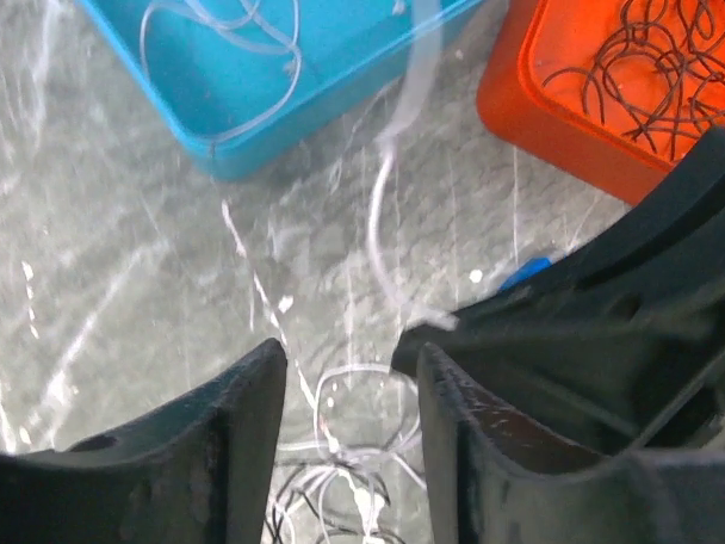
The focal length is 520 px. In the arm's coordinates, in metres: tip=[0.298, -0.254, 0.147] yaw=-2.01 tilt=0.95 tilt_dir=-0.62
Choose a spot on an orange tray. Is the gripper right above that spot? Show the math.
Orange tray: pixel (532, 98)
Spot straight below the gripper: (301, 330)
Gap right in the image ~ 0.107 m
Gap up in the image ~ 0.118 m
Image right, in the arm's axes = (cos(yaw), sin(yaw)) = (cos(-2.01), sin(-2.01)) = (-0.425, -0.905)
Image up, in the arm's axes = (-sin(yaw), cos(yaw)) = (0.905, -0.425)
Move = gap right * image right + gap up * image up = 0.107 * (-0.425, -0.905) + 0.118 * (0.905, -0.425) = (0.061, -0.147) m
Target = tip + move = (0.298, -0.254) + (0.061, -0.147) = (0.359, -0.401) m
Distance to move = sqrt(0.061**2 + (-0.147)**2) = 0.159 m
Lined up (within 0.02 m)? 0.159 >= 0.02, so no
